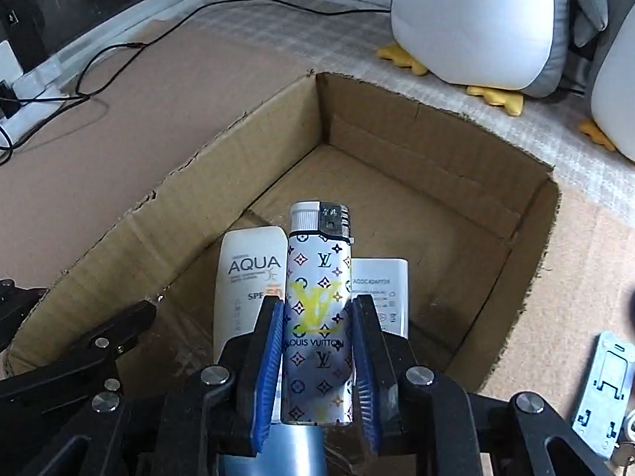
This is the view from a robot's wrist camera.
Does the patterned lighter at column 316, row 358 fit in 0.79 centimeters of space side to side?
no
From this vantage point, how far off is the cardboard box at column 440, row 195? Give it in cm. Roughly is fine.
22 centimeters
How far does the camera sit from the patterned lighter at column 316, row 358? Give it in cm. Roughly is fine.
11 centimeters
